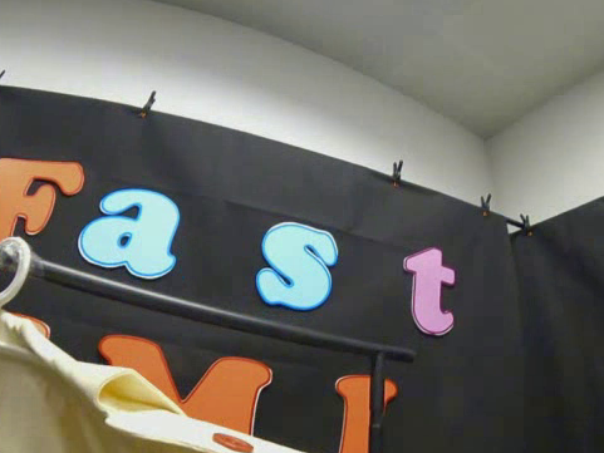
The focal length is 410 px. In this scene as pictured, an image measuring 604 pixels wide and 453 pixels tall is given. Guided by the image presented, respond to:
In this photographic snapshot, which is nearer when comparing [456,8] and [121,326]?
[121,326]

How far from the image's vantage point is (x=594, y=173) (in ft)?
5.543

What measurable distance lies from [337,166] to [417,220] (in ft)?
1.071

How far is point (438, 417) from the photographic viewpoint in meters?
0.928

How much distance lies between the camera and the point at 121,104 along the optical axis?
111.7 cm

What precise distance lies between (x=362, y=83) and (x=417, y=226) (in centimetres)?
165.0

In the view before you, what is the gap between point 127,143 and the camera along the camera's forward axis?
1.046 m

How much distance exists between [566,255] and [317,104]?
1.605 m

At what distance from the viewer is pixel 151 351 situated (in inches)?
30.62

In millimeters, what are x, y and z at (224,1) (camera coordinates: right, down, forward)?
(-525, -1618, 2135)

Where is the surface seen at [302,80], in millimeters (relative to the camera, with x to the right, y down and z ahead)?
(-19, -981, 2241)

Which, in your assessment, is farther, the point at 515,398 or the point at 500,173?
the point at 500,173

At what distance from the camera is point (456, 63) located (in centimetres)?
225.9

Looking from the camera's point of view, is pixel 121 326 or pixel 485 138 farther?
pixel 485 138

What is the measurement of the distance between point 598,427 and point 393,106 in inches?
92.76

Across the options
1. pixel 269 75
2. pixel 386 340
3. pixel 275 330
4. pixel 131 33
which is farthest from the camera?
pixel 269 75

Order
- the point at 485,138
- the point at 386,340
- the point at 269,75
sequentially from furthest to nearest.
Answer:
1. the point at 485,138
2. the point at 269,75
3. the point at 386,340

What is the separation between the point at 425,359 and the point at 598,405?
0.587 m

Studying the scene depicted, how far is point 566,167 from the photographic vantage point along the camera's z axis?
1.879m

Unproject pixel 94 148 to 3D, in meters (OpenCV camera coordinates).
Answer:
(-0.576, -0.259, 0.997)

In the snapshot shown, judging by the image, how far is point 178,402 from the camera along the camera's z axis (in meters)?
0.744

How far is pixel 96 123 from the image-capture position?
3.425 ft

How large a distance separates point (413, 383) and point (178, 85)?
1778mm
